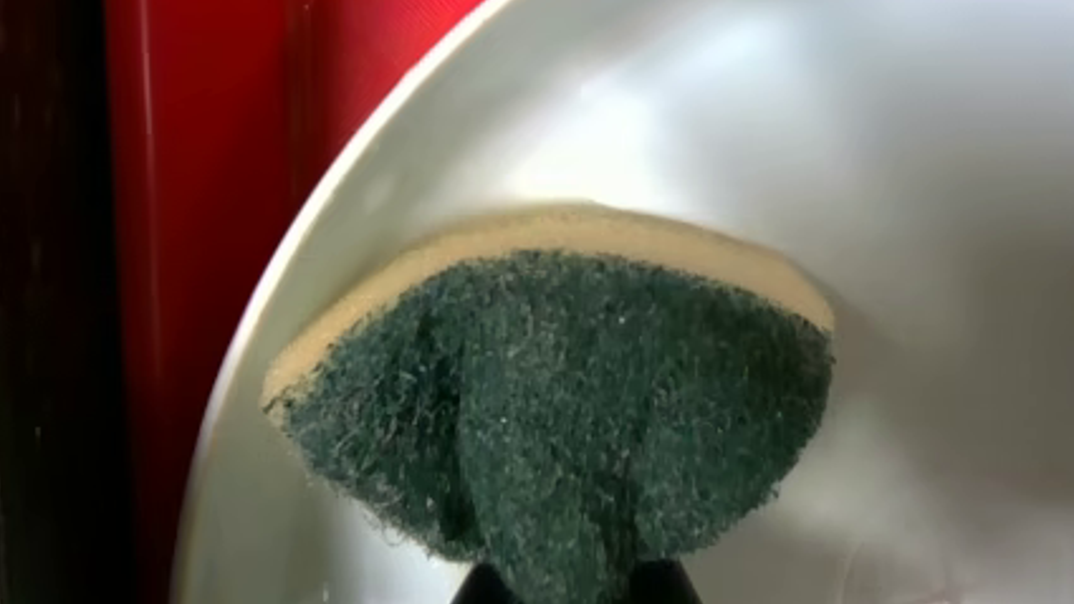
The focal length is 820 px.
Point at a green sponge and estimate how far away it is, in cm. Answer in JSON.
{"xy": [557, 390], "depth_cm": 8.4}
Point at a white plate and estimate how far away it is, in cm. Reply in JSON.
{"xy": [961, 49], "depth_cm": 9.7}
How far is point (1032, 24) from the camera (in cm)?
9.7
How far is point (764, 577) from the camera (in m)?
0.107
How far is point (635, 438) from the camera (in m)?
0.085
